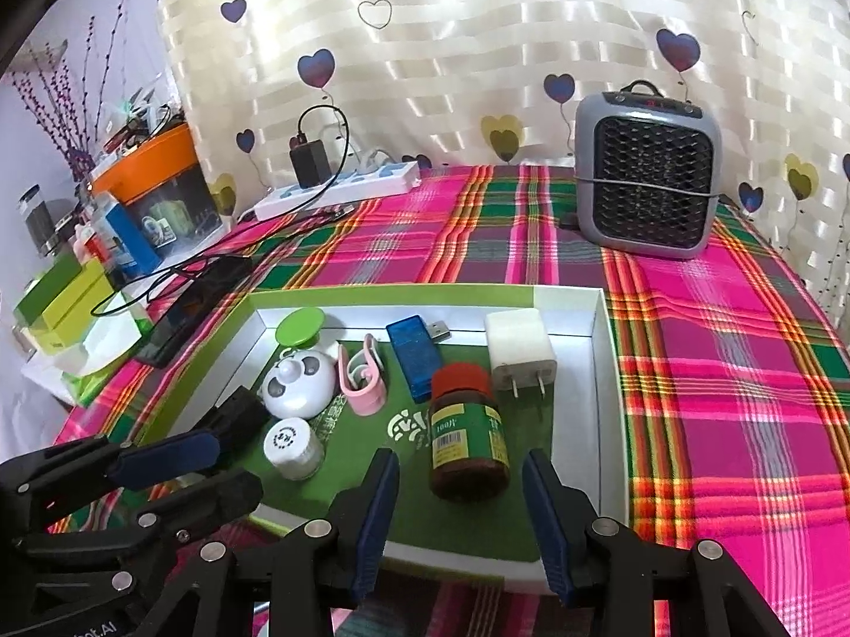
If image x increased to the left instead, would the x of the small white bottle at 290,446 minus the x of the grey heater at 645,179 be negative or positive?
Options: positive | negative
positive
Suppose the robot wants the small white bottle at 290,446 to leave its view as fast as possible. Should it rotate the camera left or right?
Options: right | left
right
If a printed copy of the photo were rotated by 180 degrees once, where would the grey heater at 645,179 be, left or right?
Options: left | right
left
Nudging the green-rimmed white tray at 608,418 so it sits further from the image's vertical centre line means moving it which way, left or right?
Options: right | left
right
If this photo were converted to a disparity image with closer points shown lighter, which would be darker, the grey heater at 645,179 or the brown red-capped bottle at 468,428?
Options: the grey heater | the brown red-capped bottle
the grey heater
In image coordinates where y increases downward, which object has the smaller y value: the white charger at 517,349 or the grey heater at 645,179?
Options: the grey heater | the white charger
the grey heater
